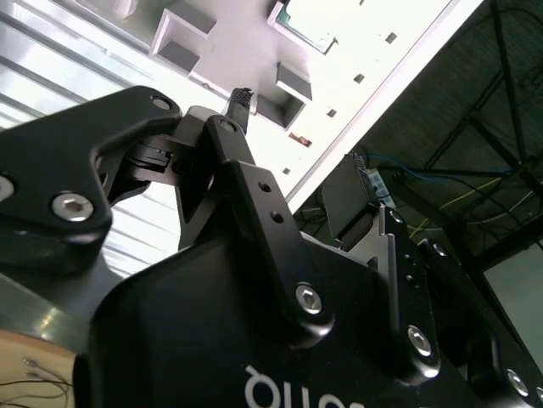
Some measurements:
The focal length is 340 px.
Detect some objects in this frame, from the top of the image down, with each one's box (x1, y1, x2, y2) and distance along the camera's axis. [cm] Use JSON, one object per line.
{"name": "corrugated metal panel", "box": [0, 0, 191, 276], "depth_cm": 30.0}
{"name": "black metal frame", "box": [390, 0, 543, 275], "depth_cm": 106.2}

